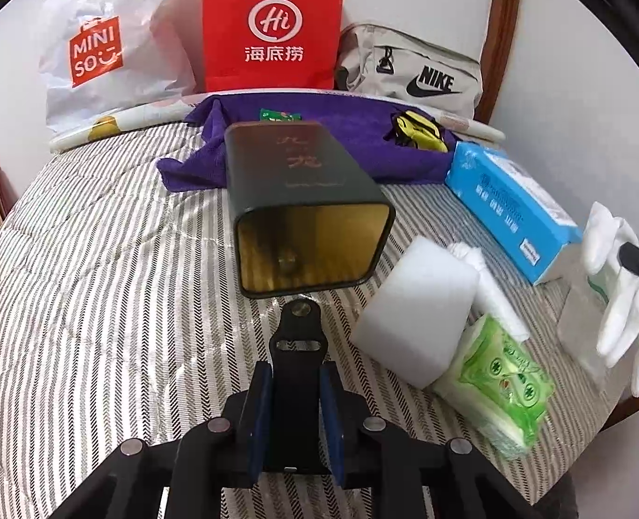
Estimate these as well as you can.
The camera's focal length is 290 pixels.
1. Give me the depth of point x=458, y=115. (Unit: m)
0.507
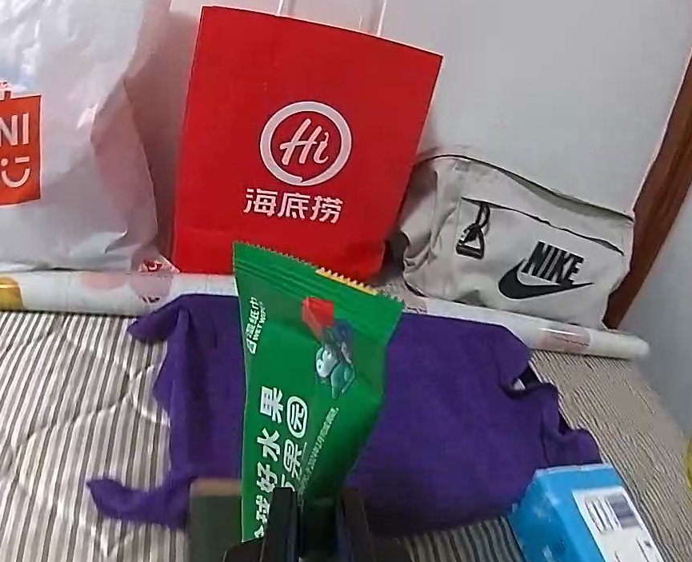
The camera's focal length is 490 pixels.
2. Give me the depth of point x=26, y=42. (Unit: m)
0.301
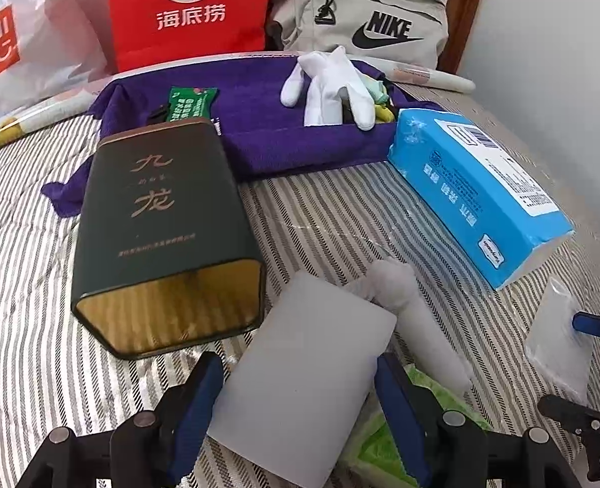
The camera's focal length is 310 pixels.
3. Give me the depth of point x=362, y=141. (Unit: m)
0.244
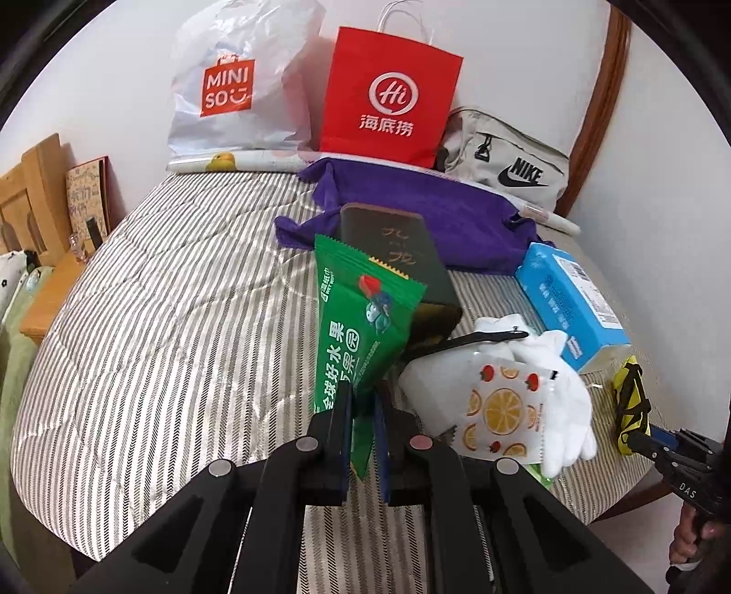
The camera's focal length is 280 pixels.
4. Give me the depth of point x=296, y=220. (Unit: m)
0.313
